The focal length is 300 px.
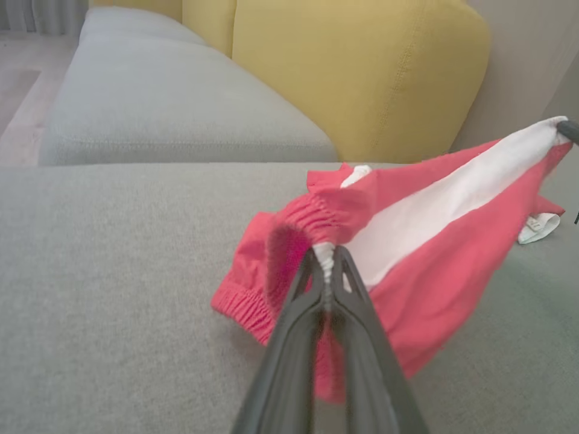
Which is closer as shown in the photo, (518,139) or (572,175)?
(518,139)

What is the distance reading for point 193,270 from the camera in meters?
0.233

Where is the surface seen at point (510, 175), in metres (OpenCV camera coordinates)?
(0.152, -0.029, 0.186)

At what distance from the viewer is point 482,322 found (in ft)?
0.769

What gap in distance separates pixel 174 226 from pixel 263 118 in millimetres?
452

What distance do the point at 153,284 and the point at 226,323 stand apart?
0.200 feet

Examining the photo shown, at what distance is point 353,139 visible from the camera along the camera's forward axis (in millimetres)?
715

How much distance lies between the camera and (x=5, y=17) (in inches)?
103.13

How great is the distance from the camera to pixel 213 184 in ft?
1.152

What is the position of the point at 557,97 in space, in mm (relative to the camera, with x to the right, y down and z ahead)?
(602, -273, 592)

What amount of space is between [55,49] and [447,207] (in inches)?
121.80

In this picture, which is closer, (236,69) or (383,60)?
(383,60)

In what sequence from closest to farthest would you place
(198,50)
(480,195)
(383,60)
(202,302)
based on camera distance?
1. (480,195)
2. (202,302)
3. (383,60)
4. (198,50)

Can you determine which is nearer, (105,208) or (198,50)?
(105,208)

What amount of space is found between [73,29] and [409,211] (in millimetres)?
3776

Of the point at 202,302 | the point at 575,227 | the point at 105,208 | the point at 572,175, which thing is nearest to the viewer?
the point at 202,302

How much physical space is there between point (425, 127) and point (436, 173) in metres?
0.596

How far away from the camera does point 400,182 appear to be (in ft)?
0.509

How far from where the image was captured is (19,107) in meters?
1.365

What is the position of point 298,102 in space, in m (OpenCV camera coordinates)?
(0.030, -0.351, 0.918)

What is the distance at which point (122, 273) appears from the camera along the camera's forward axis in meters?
0.222

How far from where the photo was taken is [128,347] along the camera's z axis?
180 mm

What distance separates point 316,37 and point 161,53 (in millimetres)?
486
